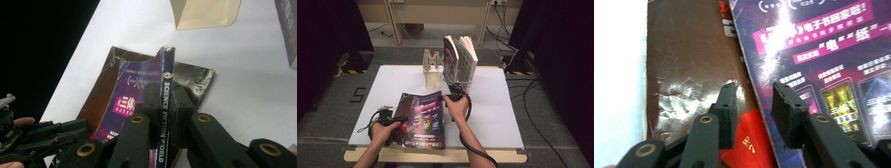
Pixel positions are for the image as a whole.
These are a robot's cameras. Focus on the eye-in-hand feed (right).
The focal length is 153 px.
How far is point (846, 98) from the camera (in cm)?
13.2
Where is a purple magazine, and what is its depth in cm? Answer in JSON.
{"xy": [818, 52], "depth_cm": 14.8}
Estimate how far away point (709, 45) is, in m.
0.137
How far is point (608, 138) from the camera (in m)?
0.083
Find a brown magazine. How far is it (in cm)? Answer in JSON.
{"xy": [685, 70], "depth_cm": 11.7}
